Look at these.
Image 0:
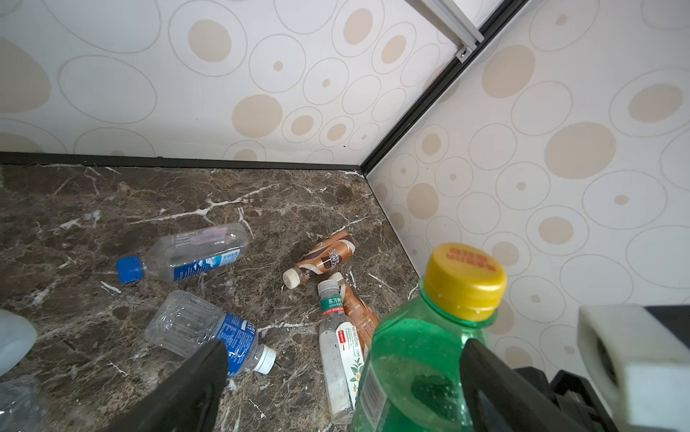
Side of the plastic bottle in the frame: left.
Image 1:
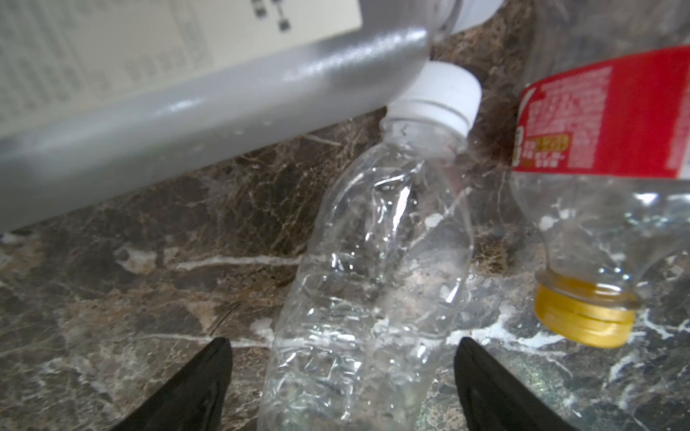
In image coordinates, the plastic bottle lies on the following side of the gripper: right.
